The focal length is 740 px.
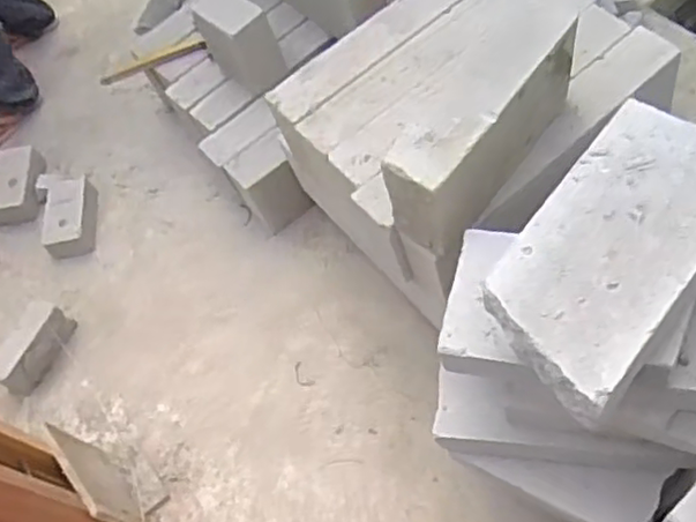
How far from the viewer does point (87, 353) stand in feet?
5.66

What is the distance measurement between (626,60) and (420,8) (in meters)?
0.41

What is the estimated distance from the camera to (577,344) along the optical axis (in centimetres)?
77.8

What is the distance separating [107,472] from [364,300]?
61.3 cm

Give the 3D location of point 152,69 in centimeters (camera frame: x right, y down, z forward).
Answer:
(-45.7, -45.6, 187.9)

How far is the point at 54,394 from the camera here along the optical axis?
66.94 inches

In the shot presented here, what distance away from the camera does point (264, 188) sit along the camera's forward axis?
1667 mm

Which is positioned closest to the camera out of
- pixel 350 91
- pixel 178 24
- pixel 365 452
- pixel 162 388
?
pixel 350 91

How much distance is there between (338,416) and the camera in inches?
61.09

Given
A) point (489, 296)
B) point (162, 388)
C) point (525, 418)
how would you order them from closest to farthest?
point (489, 296) → point (525, 418) → point (162, 388)

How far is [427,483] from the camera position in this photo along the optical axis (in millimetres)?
1437

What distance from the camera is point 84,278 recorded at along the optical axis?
1828mm

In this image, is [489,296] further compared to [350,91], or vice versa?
[350,91]

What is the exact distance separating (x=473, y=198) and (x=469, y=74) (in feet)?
0.61

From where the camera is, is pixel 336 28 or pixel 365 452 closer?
pixel 365 452

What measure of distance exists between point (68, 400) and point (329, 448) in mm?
587

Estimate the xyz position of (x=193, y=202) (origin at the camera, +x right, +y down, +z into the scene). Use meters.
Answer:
(-0.365, -0.139, 1.867)

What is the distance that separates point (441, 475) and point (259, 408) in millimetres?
420

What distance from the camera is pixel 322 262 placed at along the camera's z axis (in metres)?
1.73

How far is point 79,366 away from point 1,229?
458 mm

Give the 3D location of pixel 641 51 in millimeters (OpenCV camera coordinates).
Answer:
(497, -358, 1218)

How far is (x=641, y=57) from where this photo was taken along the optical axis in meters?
1.21

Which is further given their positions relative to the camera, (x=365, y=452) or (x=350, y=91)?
(x=365, y=452)
